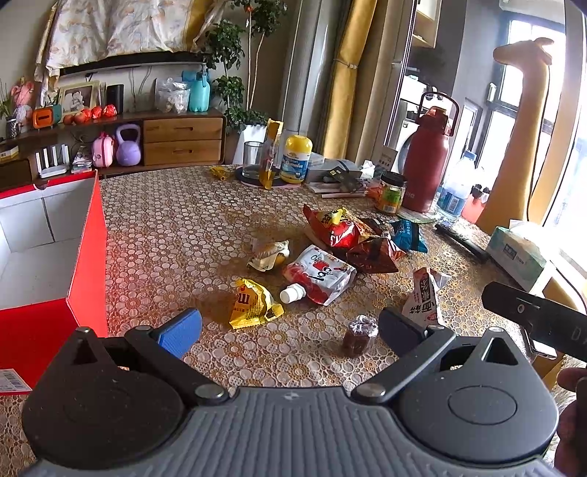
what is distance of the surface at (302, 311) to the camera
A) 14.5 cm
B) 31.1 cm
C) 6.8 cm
B

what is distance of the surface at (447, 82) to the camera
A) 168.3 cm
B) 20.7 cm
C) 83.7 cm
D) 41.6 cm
A

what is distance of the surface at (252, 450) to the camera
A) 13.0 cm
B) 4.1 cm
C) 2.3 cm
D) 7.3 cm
B

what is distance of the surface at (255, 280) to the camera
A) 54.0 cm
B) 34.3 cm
B

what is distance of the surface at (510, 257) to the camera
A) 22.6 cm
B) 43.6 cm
B

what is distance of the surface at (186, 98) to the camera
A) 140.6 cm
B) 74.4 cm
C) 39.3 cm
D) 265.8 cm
A

